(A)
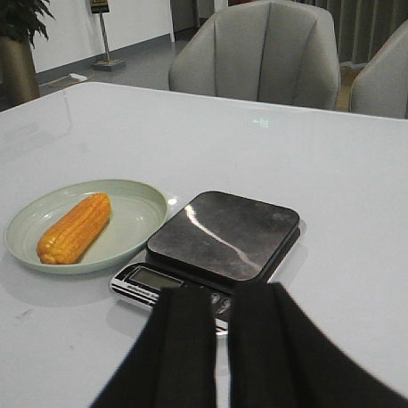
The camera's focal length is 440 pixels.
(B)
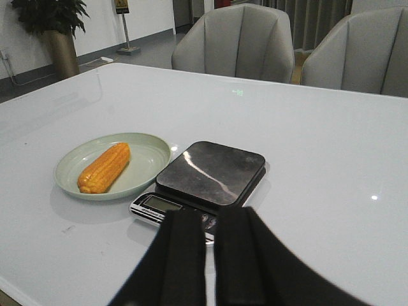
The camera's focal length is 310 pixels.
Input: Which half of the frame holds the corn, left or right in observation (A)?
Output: Left
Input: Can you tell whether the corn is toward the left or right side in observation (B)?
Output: Left
